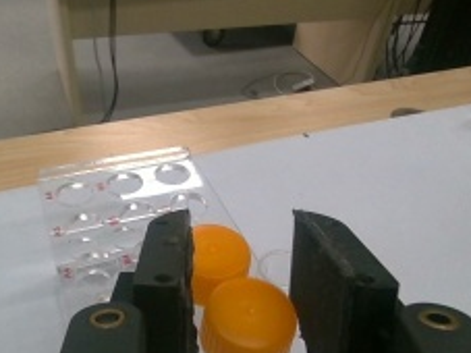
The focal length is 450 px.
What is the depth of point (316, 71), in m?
2.066
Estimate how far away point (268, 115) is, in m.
0.451
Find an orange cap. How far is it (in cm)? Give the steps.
Location: (247, 331)
Opposite edges: (206, 315), (291, 341)
Size in the image = sqrt((291 - 206)^2 + (341 - 315)^2) = 89 px
Physical size ≈ 1.7 cm
Depth = focal length * physical size / size in the image = 450 * 1.7 / 89 = 8.6 cm
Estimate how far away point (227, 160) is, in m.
0.355
